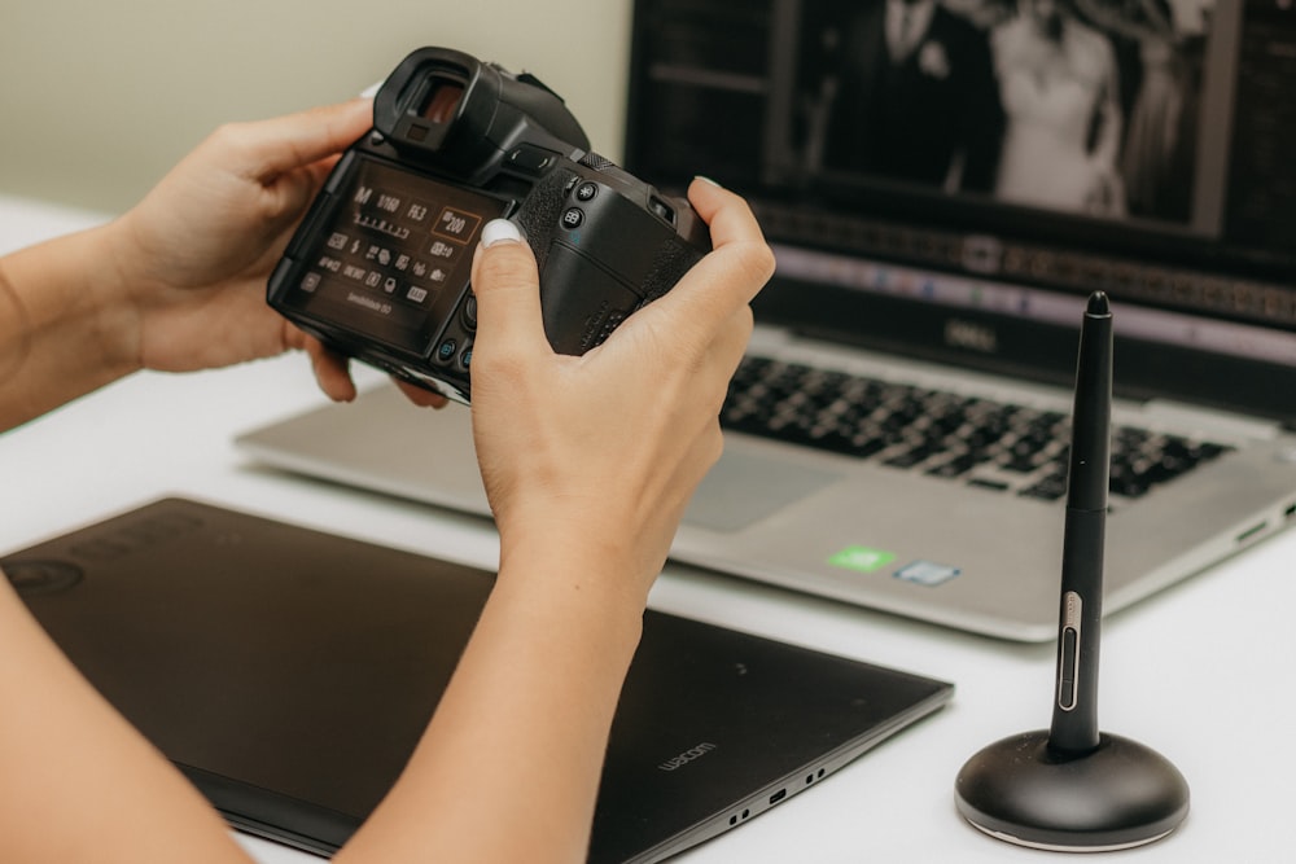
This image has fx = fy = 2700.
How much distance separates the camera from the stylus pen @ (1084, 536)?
Depth: 84.0 centimetres.
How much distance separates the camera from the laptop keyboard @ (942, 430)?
Depth: 114.0 centimetres.
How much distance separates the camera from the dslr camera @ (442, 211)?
Depth: 95.6 centimetres.
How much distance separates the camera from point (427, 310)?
Depth: 93.7 centimetres.
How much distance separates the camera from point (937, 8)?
Depth: 118.2 centimetres.
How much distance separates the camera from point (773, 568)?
Depth: 100.5 centimetres.
